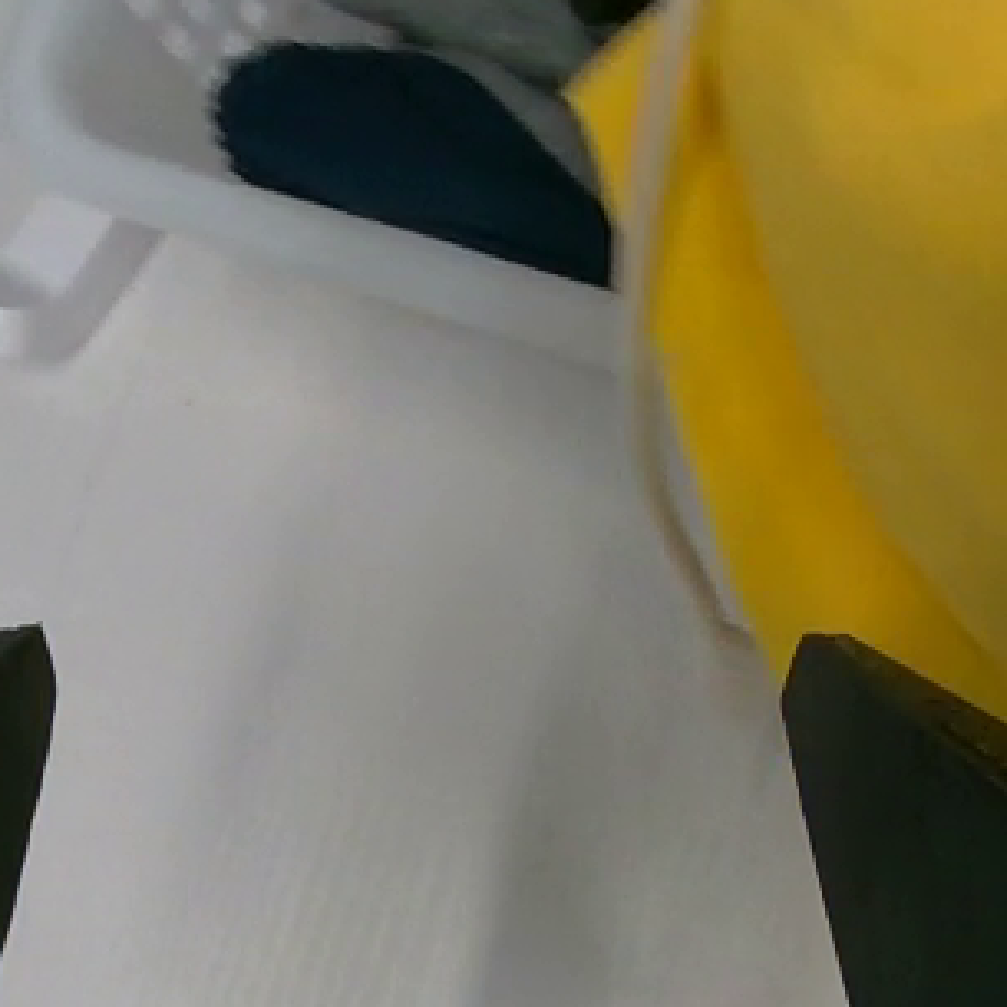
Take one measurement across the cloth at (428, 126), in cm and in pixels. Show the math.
Real size ≈ 3.2 cm
Edges: (399, 227), (448, 63)
Size in pixels = √((448 - 399)² + (227 - 63)²) = 171 px
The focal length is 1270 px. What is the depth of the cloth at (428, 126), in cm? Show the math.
Depth = focal length × real size / size in pixels = 1270 × 3.2 / 171 = 23.8 cm
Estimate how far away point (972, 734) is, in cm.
10.9
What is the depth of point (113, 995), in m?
0.306
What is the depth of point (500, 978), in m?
0.282
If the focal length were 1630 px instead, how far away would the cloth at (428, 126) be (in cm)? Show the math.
Depth = focal length × real size / size in pixels = 1630 × 3.2 / 171 = 30.5 cm
